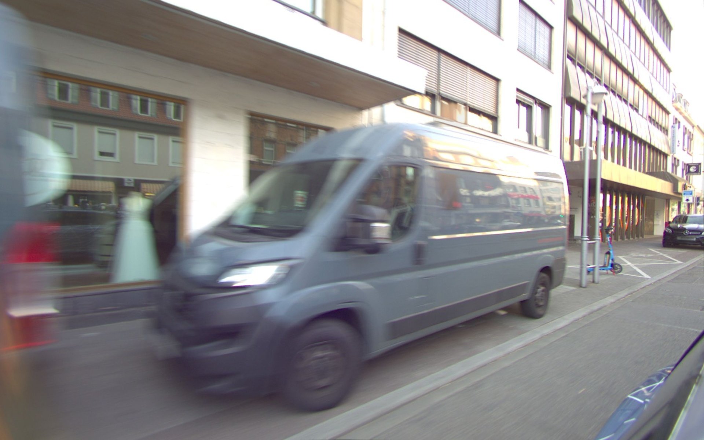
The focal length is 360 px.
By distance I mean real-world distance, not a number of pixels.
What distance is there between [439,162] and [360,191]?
1043 millimetres

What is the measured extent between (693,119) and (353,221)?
4951 cm

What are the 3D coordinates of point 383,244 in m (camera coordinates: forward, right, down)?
(3.12, 0.31, 0.23)

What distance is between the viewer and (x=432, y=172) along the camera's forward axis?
11.7ft

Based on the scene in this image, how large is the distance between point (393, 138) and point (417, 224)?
0.80 metres

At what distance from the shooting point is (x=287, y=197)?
336 centimetres

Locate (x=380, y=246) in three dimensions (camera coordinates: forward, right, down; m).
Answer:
(3.08, 0.28, 0.25)

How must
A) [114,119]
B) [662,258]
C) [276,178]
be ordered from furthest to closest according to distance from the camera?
1. [662,258]
2. [114,119]
3. [276,178]

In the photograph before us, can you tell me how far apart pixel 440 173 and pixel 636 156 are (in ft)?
88.1

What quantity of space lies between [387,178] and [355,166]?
31 centimetres

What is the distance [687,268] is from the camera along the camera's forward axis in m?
11.0

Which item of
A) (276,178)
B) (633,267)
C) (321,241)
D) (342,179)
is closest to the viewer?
(321,241)

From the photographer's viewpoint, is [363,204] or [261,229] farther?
[261,229]

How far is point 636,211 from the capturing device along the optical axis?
2426cm

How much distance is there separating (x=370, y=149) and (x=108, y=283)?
14.4 ft

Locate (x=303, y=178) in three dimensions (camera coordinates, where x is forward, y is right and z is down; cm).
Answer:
(348, -42, -35)

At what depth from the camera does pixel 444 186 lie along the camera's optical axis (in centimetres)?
372

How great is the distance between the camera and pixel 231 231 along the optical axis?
3.46 meters

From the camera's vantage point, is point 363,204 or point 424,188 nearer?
point 363,204

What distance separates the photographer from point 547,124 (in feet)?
50.3

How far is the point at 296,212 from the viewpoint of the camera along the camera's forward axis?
3137 millimetres

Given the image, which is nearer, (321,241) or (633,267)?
(321,241)

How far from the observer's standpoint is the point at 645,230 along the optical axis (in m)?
25.9
